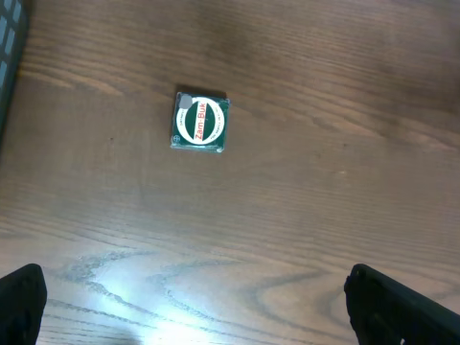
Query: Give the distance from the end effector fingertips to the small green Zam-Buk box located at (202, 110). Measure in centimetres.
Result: 28.8
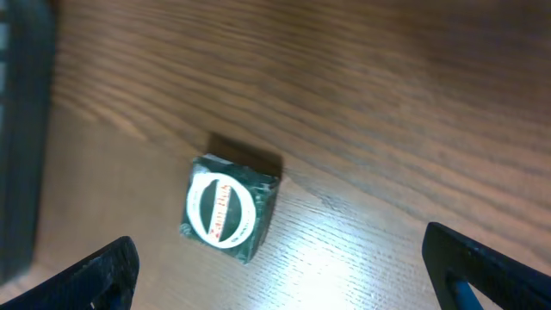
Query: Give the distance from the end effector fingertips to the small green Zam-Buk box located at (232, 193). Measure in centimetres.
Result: 10.4
